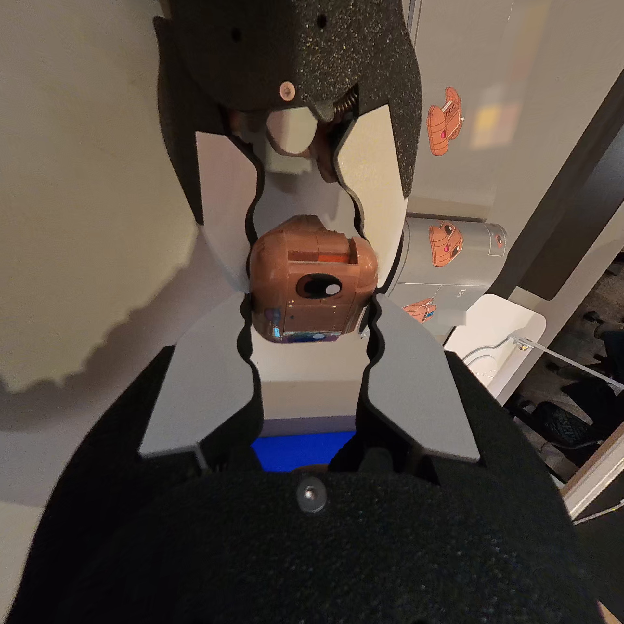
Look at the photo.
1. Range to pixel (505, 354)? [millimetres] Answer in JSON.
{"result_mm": 400}
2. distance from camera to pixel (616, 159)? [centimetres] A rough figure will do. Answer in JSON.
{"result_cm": 32}
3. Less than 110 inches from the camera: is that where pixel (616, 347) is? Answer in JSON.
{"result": true}
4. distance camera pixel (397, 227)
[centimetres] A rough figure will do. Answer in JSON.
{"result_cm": 14}
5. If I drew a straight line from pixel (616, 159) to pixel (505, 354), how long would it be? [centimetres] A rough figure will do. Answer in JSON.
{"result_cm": 27}
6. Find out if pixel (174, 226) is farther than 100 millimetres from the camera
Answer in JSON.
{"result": true}
